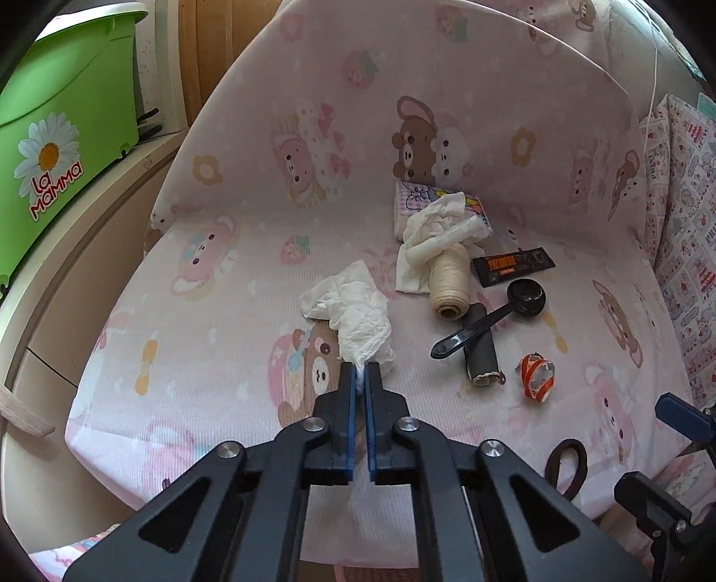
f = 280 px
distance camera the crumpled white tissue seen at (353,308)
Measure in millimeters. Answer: 140 millimeters
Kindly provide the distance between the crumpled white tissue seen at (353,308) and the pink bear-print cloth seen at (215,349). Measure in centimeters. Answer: 7.9 centimeters
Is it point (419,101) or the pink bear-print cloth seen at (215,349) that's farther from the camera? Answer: point (419,101)
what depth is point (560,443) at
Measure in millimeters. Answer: 106 millimeters
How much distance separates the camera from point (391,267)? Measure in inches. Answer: 7.2 inches
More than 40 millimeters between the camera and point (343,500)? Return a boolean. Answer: true
